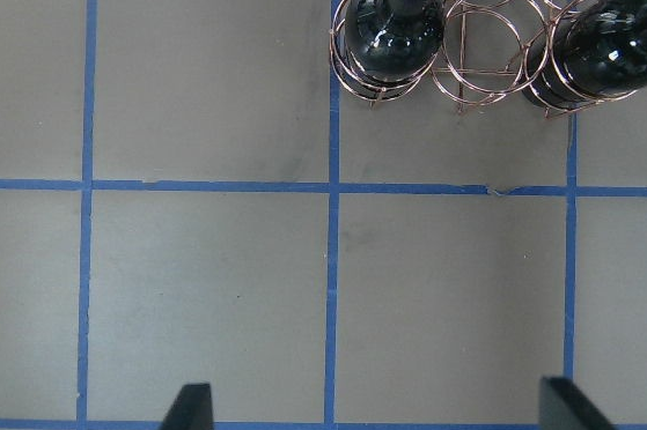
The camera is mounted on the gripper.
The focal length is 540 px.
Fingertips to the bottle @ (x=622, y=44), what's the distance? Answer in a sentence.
The bottle @ (x=622, y=44) is 31.1 cm away.
